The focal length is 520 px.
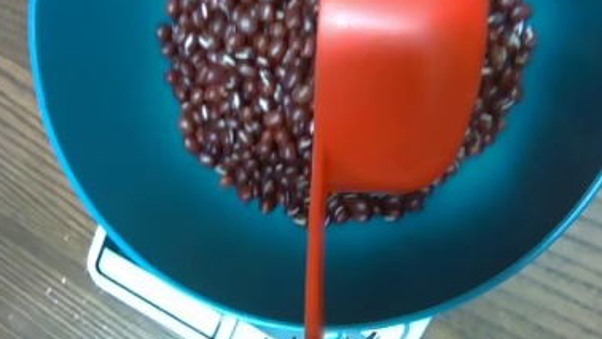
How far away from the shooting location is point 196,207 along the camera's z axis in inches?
6.98

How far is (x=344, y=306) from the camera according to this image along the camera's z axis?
142mm

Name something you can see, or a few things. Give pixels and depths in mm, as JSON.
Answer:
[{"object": "blue bowl", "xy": [155, 196], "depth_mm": 169}, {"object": "beans", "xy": [241, 91], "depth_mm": 185}, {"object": "red scoop", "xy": [403, 61], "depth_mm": 104}]

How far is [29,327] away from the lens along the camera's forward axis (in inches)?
10.93

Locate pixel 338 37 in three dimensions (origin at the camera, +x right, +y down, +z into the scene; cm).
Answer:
(0.8, -2.6, 10.4)

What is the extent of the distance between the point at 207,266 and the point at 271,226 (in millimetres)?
34

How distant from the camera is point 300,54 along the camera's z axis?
7.14 inches

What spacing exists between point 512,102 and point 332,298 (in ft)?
0.297

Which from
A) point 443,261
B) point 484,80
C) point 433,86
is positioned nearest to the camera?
point 433,86

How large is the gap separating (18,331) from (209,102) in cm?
18.5

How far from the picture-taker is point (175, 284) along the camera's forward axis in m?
0.144

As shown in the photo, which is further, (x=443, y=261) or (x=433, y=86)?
(x=443, y=261)

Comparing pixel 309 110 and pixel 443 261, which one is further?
pixel 309 110

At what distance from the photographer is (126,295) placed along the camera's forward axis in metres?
0.247

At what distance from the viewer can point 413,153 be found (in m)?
0.111

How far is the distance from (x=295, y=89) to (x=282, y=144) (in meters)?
0.020

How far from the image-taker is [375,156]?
0.112 m

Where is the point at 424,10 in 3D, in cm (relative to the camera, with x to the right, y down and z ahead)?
(2.5, -3.2, 10.2)
